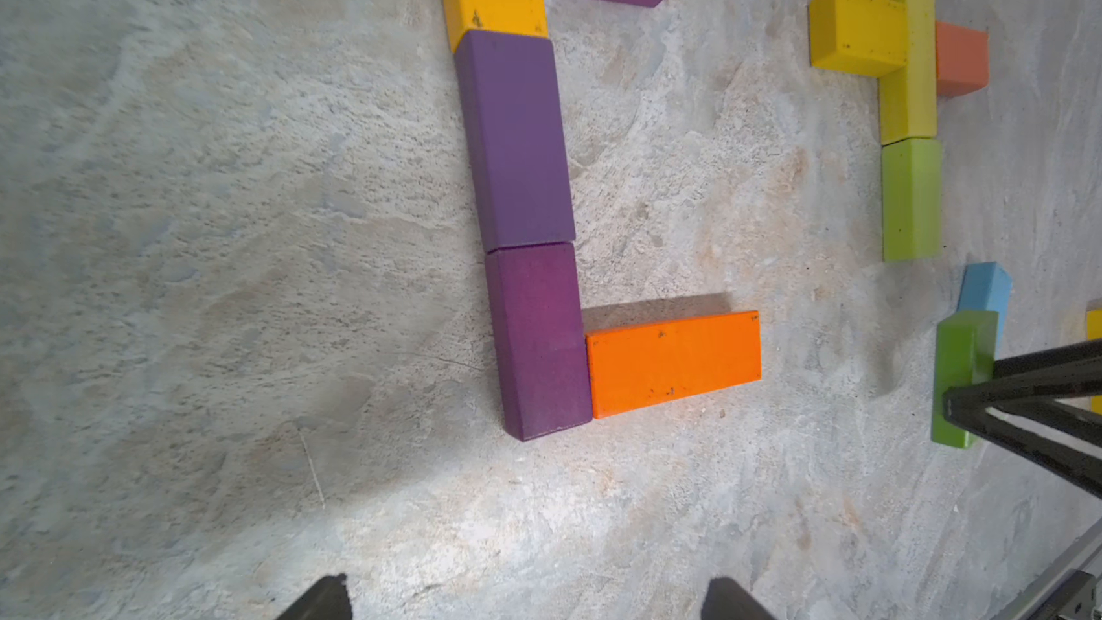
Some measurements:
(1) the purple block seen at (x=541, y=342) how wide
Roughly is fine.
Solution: I'd put it at 3 centimetres.
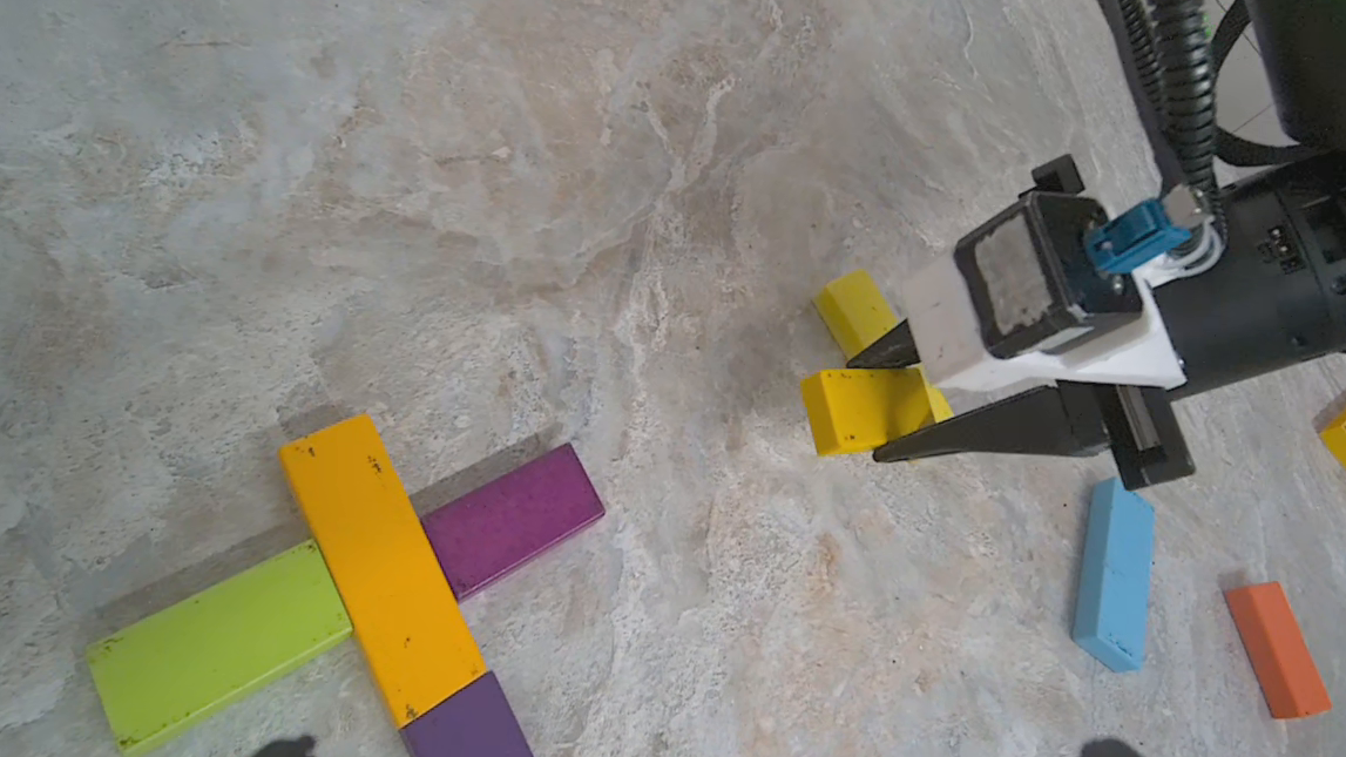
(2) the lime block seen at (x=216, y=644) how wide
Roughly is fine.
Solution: I'd put it at 3 centimetres.
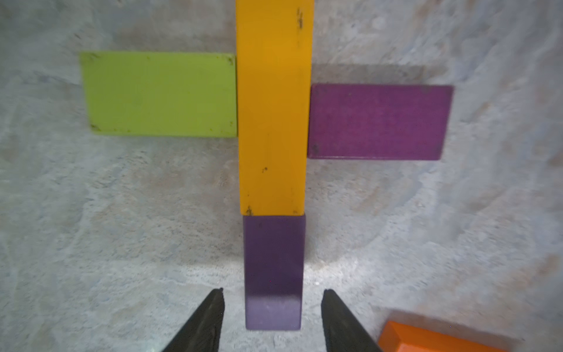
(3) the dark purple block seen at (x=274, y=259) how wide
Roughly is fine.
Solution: I'd put it at 3 centimetres.
